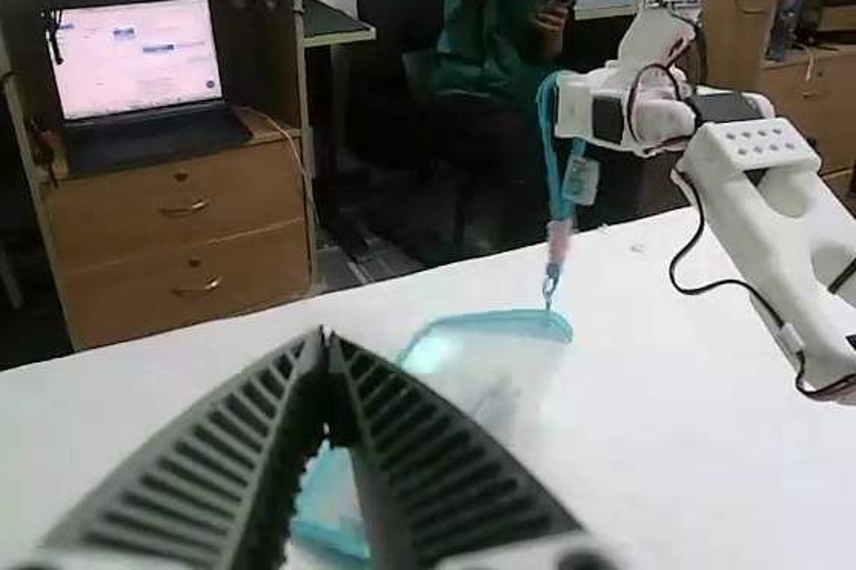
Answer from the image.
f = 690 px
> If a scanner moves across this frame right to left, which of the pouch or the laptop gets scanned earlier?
the pouch
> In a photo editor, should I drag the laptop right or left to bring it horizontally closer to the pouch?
right
